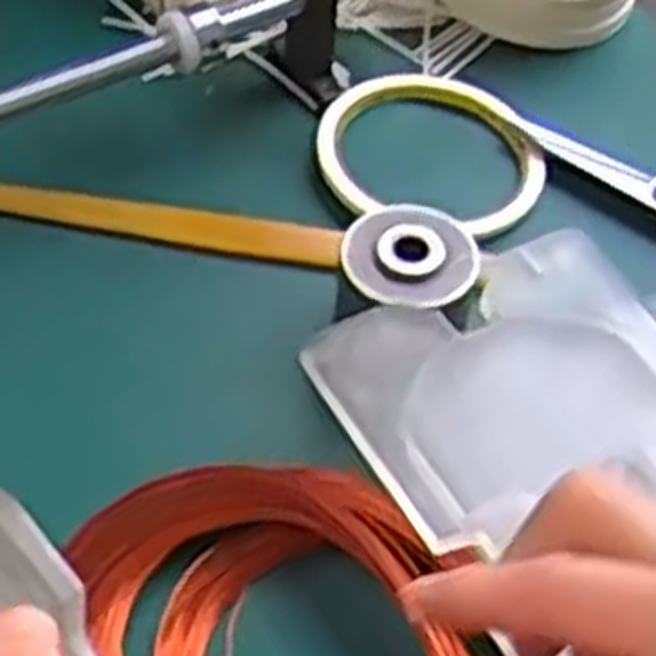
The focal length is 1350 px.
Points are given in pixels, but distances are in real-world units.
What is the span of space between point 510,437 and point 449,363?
0.033 m

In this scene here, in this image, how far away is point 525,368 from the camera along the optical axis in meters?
0.442

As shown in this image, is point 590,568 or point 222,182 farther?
point 222,182

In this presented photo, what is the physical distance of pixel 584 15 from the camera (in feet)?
1.943

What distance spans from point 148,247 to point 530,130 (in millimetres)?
169

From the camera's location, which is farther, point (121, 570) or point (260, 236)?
point (260, 236)

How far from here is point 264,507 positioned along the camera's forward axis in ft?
1.399

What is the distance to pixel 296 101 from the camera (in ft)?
1.885

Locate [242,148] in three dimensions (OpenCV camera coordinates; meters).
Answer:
(-0.035, -0.073, 0.557)

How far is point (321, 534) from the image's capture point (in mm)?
421

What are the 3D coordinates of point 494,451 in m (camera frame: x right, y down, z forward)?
(0.052, 0.039, 0.423)

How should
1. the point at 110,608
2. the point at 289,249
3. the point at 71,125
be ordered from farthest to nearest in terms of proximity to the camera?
the point at 71,125
the point at 289,249
the point at 110,608

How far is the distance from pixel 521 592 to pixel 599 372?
174 millimetres

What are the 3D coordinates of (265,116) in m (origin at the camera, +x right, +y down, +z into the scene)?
(-0.026, -0.089, 0.569)

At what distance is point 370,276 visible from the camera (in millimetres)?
464

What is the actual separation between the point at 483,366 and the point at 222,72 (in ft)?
0.705

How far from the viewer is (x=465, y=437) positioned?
0.424 m

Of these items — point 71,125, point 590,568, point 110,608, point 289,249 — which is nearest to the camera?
point 590,568

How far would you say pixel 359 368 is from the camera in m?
0.436

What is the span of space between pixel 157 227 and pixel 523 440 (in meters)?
0.176

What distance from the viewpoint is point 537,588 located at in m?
0.278

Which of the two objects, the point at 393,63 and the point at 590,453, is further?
the point at 393,63
